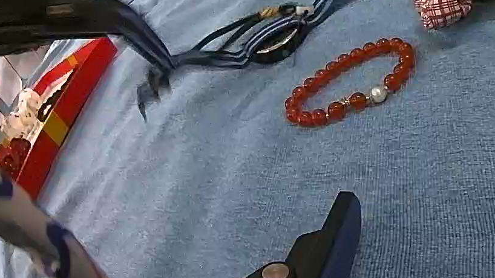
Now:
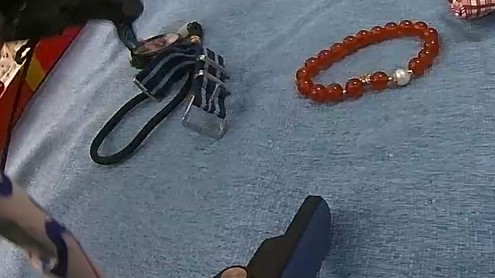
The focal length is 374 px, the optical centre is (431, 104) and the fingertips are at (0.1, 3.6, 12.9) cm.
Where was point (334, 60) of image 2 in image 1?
[320, 85]
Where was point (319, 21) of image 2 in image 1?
[307, 50]
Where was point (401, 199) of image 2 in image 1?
[379, 209]
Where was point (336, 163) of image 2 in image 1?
[322, 182]
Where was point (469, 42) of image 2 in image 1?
[443, 50]
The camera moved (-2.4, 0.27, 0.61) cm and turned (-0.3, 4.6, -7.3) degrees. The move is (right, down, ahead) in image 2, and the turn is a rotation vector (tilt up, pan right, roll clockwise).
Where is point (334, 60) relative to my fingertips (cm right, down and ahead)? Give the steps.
Same point in image 1: (320, 85)
Lens distortion: small
Corrected for the turn = (320, 85) rotated by (0.3, -4.6, 7.3) degrees = (290, 66)
Shift in x = 290 - 334 = -44 px
Pixels from centre = 290 - 431 = -141 px
Depth = (focal length * move right - pixels from centre * move ahead) / shift = (374 * (-2.4) - (-141) * 0.61) / (-44) = (-897.6 - (-86.01)) / (-44) = -811.59 / (-44) = 18.4 cm
Right of the camera: about -4.9 cm
Down from the camera: about -2.3 cm
From the fingertips = (right, down, depth) - fingertips = (-4.9, -2.3, 18.4) - (0.1, 3.6, 12.9) = (-5.0, -5.9, 5.5) cm
Would the fingertips close on that exact spot? no
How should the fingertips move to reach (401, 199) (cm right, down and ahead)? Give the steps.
Same point in image 1: (379, 209)
Lens distortion: small
Corrected for the turn = (379, 209) rotated by (0.3, -4.6, 7.3) degrees = (335, 199)
Shift in x = 335 - 401 = -66 px
Pixels from centre = 335 - 431 = -96 px
Depth = (focal length * move right - pixels from centre * move ahead) / shift = (374 * (-2.4) - (-96) * 0.61) / (-66) = (-897.6 - (-58.56)) / (-66) = -839.04 / (-66) = 12.7 cm
Right of the camera = (x - centre x) * depth / focal length = (401 - 431) * 12.7 / 374 = -1.0 cm
Down from the camera = (y - centre y) * depth / focal length = (199 - 104) * 12.7 / 374 = 3.2 cm
From the fingertips = (right, down, depth) - fingertips = (-1.0, 3.2, 12.7) - (0.1, 3.6, 12.9) = (-1.1, -0.4, -0.2) cm
Would the fingertips close on that exact spot? yes
